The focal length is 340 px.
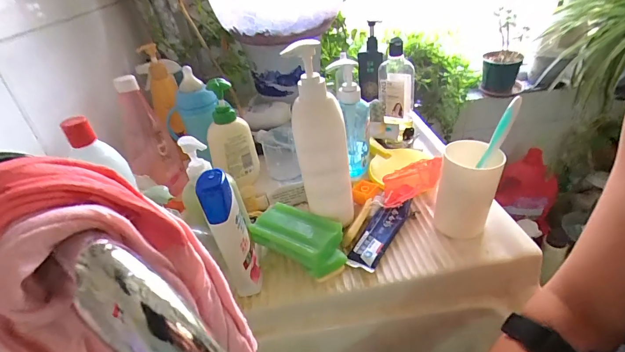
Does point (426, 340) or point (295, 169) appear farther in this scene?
point (295, 169)

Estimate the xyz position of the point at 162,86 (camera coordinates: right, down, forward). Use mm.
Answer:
(-293, -175, 673)

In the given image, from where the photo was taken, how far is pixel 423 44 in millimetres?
1223

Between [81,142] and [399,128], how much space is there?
1.866 ft

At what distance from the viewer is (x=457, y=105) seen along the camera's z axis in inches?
48.52

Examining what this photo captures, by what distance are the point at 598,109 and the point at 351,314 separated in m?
1.440

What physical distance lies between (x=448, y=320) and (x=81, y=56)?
71.0 centimetres

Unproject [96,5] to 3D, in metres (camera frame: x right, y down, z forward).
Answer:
(-0.394, -0.311, 0.627)

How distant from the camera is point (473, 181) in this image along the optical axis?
0.404 meters

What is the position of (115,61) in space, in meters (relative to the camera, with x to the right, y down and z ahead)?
(-0.376, -0.219, 0.659)

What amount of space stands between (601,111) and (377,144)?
47.17 inches

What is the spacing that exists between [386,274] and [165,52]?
660 mm

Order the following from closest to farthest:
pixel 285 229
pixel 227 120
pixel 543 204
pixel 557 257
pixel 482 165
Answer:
pixel 482 165, pixel 285 229, pixel 227 120, pixel 557 257, pixel 543 204

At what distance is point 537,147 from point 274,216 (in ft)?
4.352

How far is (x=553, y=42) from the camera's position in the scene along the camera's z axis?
122.3cm

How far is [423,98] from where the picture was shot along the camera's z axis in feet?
4.143

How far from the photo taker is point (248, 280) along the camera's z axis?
1.363 feet

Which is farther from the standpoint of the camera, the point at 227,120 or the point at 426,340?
the point at 227,120

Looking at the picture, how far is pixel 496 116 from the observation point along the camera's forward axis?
58.32 inches

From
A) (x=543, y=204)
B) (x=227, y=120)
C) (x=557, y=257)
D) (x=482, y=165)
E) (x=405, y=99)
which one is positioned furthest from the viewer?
(x=543, y=204)

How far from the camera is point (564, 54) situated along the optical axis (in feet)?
3.693

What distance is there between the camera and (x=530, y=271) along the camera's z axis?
1.416 feet
